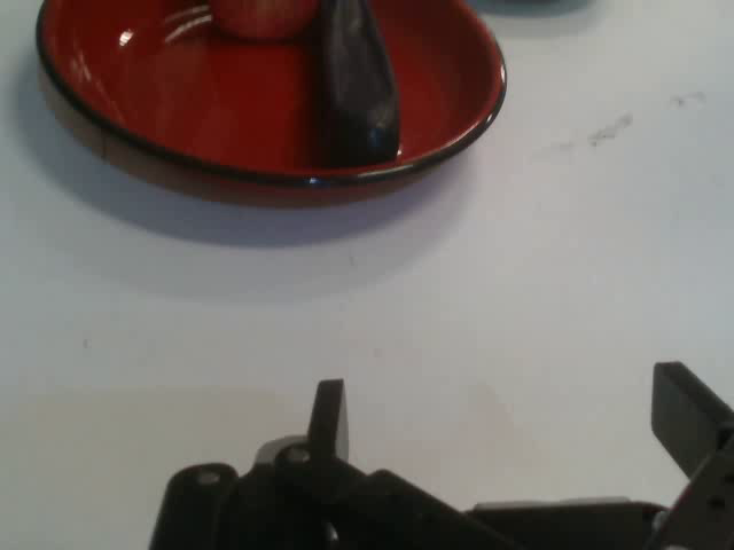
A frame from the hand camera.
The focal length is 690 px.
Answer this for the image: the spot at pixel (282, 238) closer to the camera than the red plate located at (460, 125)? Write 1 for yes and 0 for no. 1
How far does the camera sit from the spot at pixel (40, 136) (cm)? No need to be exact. 34 centimeters
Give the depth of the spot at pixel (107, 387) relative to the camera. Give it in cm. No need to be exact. 25 centimeters
